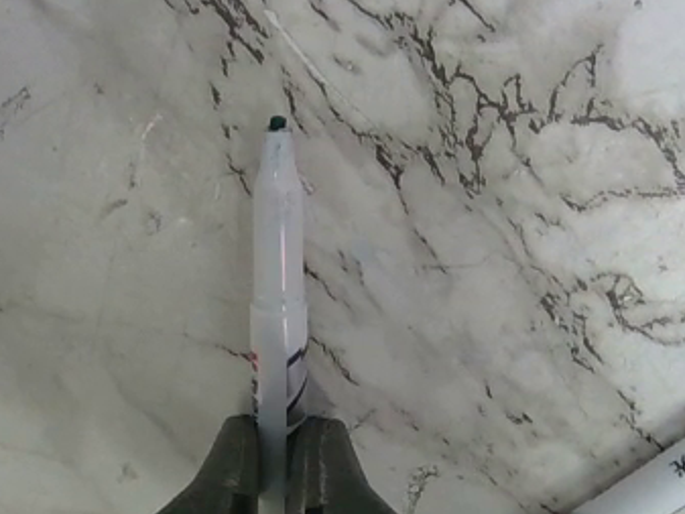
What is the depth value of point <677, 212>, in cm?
That's 13.6 centimeters.

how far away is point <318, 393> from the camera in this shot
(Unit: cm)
That's 14.7 centimeters.

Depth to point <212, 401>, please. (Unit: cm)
Around 14.8 centimeters.

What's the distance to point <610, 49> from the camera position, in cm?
Approximately 12.9 centimeters.

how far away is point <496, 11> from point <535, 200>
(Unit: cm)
Around 3.1 centimeters, point to point.

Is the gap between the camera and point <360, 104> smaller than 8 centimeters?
No

